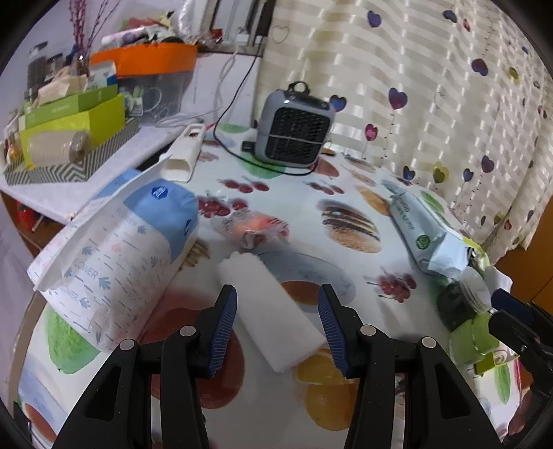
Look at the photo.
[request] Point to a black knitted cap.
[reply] black knitted cap not found
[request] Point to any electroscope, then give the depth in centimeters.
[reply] electroscope not visible
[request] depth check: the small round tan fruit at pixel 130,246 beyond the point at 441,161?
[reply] no small round tan fruit in this image
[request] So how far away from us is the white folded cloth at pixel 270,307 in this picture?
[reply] approx. 15.9 centimeters
